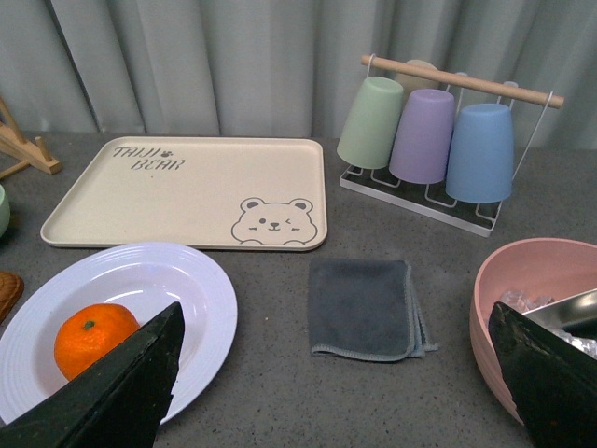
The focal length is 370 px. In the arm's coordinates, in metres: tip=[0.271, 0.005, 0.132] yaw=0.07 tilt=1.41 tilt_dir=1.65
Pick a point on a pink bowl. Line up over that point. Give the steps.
Pink bowl: pixel (556, 268)
Going straight down, the gripper lands: below the picture
Offset right in the picture ≈ 0.248 m
Offset up in the picture ≈ 0.200 m
Picture right, in the arm's axes = (cos(yaw), sin(yaw)) = (cos(0.07), sin(0.07)) = (0.998, 0.070)
Picture up, in the arm's axes = (-sin(yaw), cos(yaw)) = (-0.070, 0.998)
Move = offset right · picture right + offset up · picture up = 0.248 · (0.998, 0.070) + 0.200 · (-0.070, 0.998) = (0.234, 0.217) m
Target = tip + move = (0.271, 0.005) + (0.234, 0.217) = (0.505, 0.222) m
Distance to move = √(0.234² + 0.217²) = 0.319 m
Already lined up (within 0.02 m)? 0.319 ≥ 0.02, so no
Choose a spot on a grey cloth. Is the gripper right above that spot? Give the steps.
Grey cloth: pixel (366, 317)
Going straight down, the gripper lands: below the picture
Offset right in the picture ≈ 0.059 m
Offset up in the picture ≈ 0.182 m
Picture right, in the arm's axes = (cos(yaw), sin(yaw)) = (cos(0.07), sin(0.07)) = (0.998, 0.070)
Picture up, in the arm's axes = (-sin(yaw), cos(yaw)) = (-0.070, 0.998)
Move = offset right · picture right + offset up · picture up = 0.059 · (0.998, 0.070) + 0.182 · (-0.070, 0.998) = (0.046, 0.186) m
Target = tip + move = (0.271, 0.005) + (0.046, 0.186) = (0.317, 0.191) m
Distance to move = √(0.046² + 0.186²) = 0.192 m
Lined up (within 0.02 m)? 0.192 ≥ 0.02, so no
